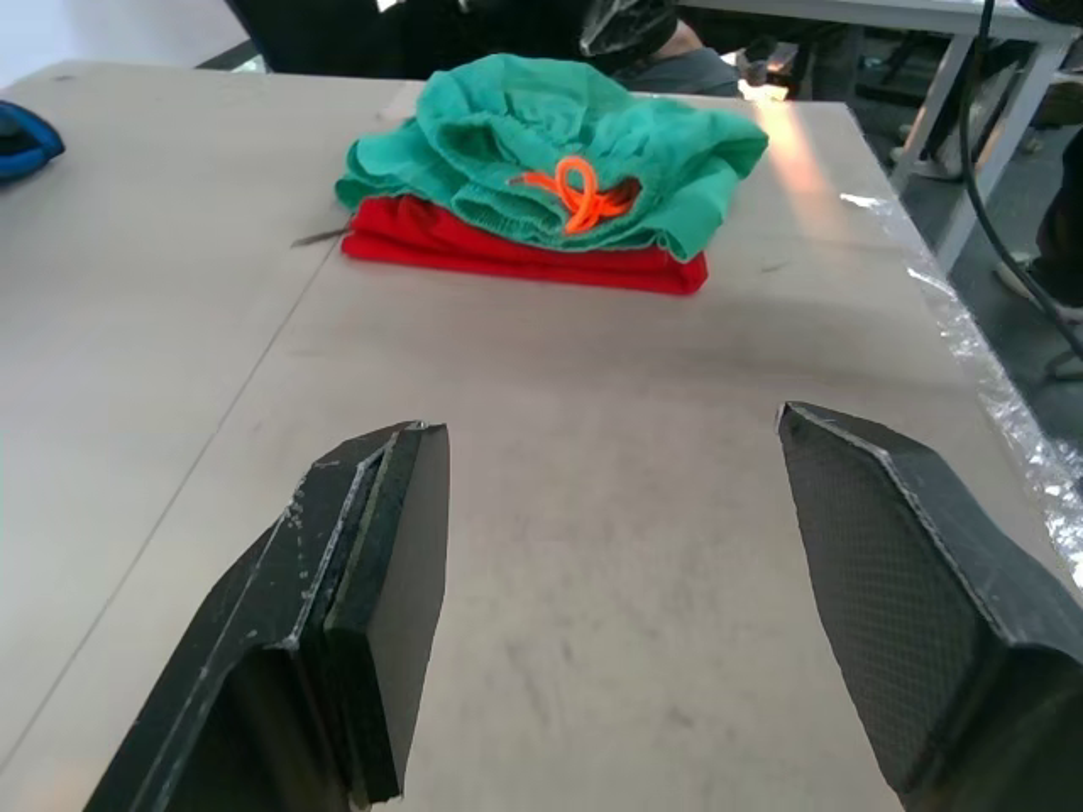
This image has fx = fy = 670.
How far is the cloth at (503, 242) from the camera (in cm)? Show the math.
True size ≈ 22.1 cm
Edge pixels: (353, 223), (706, 268)
Size in pixels = √((706 - 353)² + (268 - 223)²) = 356 px
Depth = focal length · true size / size in pixels = 670 · 22.1 / 356 = 41.6 cm
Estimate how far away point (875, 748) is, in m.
0.07
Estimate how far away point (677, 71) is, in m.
0.92
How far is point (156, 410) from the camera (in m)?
0.32
